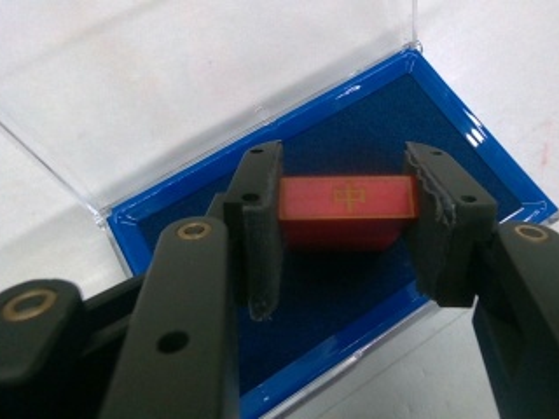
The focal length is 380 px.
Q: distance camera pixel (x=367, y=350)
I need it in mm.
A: It's roughly 127mm from the lens.
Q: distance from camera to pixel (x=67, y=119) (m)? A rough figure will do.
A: It's roughly 0.17m from the lens.
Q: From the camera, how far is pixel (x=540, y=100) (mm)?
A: Estimated at 151mm.
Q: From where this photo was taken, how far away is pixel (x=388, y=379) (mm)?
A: 123mm or so.
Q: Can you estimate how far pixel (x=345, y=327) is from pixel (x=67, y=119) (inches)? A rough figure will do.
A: It's about 6in.
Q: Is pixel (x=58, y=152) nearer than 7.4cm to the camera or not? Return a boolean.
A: False
